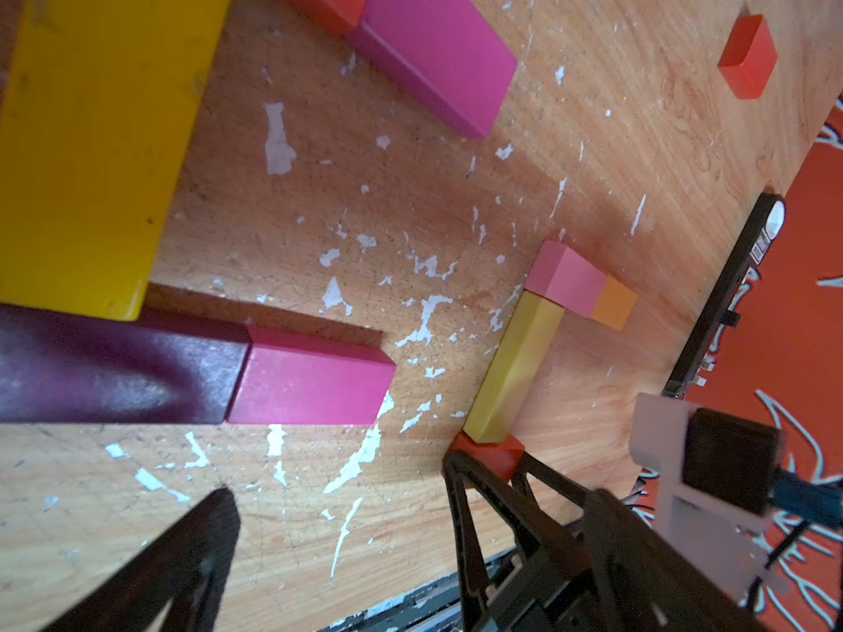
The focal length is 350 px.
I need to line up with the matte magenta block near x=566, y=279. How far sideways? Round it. The lateral move that lines the hand up with the matte magenta block near x=566, y=279 is 9 cm to the right.
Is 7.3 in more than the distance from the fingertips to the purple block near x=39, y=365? Yes
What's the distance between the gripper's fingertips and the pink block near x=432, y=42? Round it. Straight-line range from the fingertips to the pink block near x=432, y=42: 13 cm.
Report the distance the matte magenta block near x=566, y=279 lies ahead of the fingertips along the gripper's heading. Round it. Measured along the approach axis, the fingertips are short of the matte magenta block near x=566, y=279 by 12 cm.
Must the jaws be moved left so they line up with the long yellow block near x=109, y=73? Yes
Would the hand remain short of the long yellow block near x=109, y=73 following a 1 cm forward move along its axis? Yes
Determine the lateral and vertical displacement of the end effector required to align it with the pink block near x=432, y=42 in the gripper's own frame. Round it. To center the pink block near x=432, y=42 on the tool axis, the gripper moves 1 cm to the right and 11 cm up.
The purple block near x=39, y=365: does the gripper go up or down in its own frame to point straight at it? In the tool frame, pointing straight at the purple block near x=39, y=365 requires the gripper to move up.
